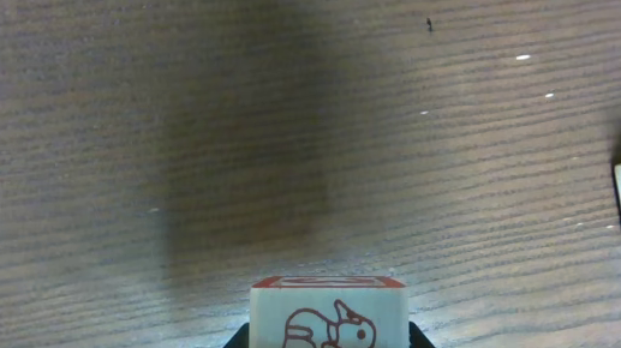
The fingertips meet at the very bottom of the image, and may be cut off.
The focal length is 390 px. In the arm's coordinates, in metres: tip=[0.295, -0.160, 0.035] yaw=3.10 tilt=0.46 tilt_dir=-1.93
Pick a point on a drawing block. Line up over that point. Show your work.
Drawing block: at (329, 321)
Going straight down, the gripper lands at: (322, 344)
Gap right in the image ≈ -0.001 m
Gap up in the image ≈ 0.012 m
Image right, in the arm's axes = (cos(yaw), sin(yaw)) = (cos(3.10), sin(3.10)) = (-0.999, 0.042)
Image up, in the arm's axes = (-sin(yaw), cos(yaw)) = (-0.042, -0.999)
Move = gap right · image right + gap up · image up = -0.001 · (-0.999, 0.042) + 0.012 · (-0.042, -0.999) = (0.000, -0.012) m
Target = tip + move = (0.295, -0.160) + (0.000, -0.012) = (0.295, -0.172) m
Length of the move = √(0.000² + (-0.012)²) = 0.012 m
Lined up before the move (within 0.02 m)? 0.012 < 0.02, so yes
